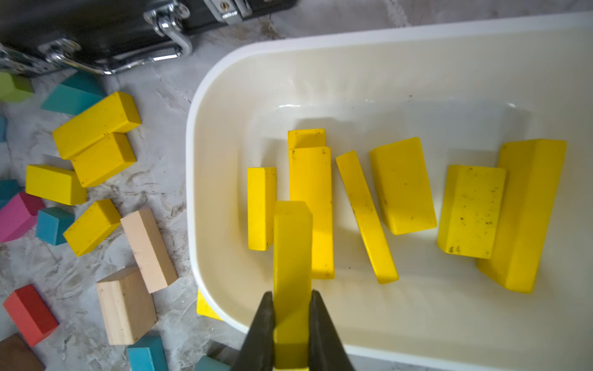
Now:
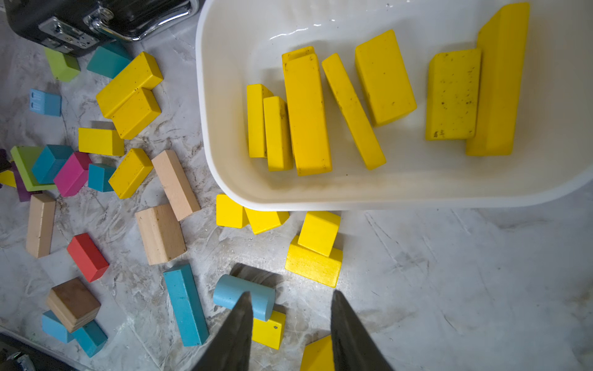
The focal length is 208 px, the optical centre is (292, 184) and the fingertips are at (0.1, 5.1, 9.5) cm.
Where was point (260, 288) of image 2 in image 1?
out of view
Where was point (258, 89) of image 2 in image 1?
[260, 173]
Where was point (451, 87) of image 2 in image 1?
[472, 204]
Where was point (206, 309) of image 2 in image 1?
out of view
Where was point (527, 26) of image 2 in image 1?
[562, 165]
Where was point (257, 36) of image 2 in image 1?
[260, 102]
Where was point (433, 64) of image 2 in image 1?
[456, 175]
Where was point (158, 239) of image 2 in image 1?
[123, 317]
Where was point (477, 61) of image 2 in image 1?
[502, 181]
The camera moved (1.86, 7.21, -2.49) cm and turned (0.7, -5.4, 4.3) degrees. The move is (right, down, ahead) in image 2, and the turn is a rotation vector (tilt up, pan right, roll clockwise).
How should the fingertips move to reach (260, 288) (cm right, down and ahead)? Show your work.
Same point in image 1: out of view, so can't triangulate
Depth by eye: about 21.7 cm
Right of the camera: about -3.3 cm
Down from the camera: about 10.2 cm
From the fingertips = (right, down, depth) - fingertips = (-3.3, 10.2, 21.7) - (0.1, 5.1, 9.5) = (-3.4, 5.1, 12.2) cm
Would the fingertips close on that exact spot? no
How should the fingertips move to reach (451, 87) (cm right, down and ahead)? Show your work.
Same point in image 1: (472, 204)
Lens distortion: small, but non-square pixels can throw off triangulation
Depth by eye: about 15.6 cm
Right of the camera: about 12.0 cm
Down from the camera: about -6.8 cm
From the fingertips = (right, down, depth) - fingertips = (12.0, -6.8, 15.6) - (0.1, 5.1, 9.5) = (11.9, -11.9, 6.1) cm
Would the fingertips close on that exact spot? no
